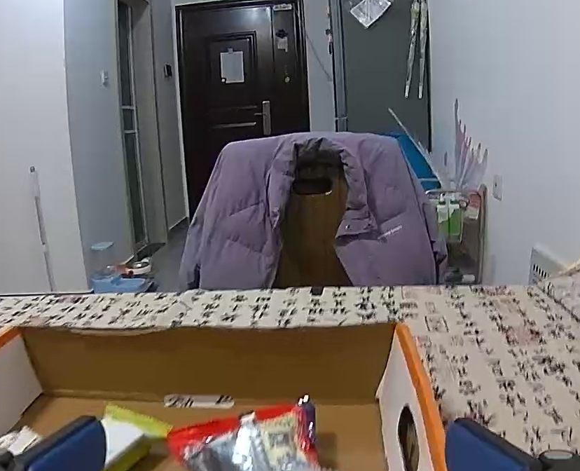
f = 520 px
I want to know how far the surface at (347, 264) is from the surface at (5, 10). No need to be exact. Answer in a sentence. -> Between the surface at (347, 264) and the surface at (5, 10), the distance is 2.6 meters.
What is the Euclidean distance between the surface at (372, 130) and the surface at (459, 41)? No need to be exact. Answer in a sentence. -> Taking depth into account, the surface at (372, 130) and the surface at (459, 41) are 0.9 meters apart.
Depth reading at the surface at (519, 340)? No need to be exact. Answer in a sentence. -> Measured from the camera, the surface at (519, 340) is 0.5 meters away.
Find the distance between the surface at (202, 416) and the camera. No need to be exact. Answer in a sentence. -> Looking through the camera, the surface at (202, 416) is about 0.4 meters away.
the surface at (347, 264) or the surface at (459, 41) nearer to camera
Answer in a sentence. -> Between the surface at (347, 264) and the surface at (459, 41), the one more in the foreground is the surface at (347, 264).
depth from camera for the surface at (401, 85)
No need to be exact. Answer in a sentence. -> Seen from the camera, the surface at (401, 85) lies at a depth of 3.0 meters.
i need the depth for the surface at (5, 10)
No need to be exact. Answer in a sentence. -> The picture puts the surface at (5, 10) at a depth of 2.5 meters.
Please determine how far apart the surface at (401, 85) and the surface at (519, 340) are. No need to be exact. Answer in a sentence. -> The distance of the surface at (401, 85) from the surface at (519, 340) is about 2.7 meters.
